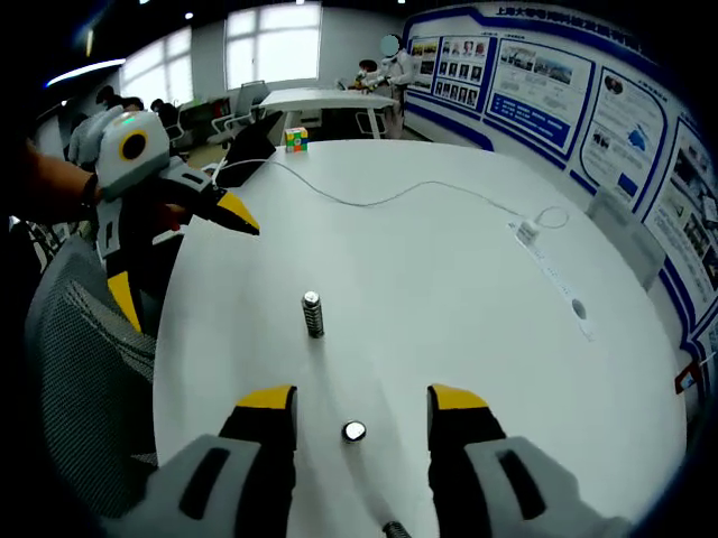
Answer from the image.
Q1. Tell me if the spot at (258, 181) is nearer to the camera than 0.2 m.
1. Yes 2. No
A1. 2

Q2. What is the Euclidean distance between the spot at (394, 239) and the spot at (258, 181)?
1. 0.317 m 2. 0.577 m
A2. 1

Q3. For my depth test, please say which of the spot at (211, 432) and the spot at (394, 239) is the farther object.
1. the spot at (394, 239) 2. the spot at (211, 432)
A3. 1

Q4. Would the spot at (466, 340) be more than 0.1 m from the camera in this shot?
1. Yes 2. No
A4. 1

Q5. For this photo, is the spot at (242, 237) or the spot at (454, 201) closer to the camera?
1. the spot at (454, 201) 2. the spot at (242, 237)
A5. 2

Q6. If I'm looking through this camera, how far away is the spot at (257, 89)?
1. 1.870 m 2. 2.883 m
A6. 1

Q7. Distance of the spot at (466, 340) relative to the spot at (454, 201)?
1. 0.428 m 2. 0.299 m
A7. 2

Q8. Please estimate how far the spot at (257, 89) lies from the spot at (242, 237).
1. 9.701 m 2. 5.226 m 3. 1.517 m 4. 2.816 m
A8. 4

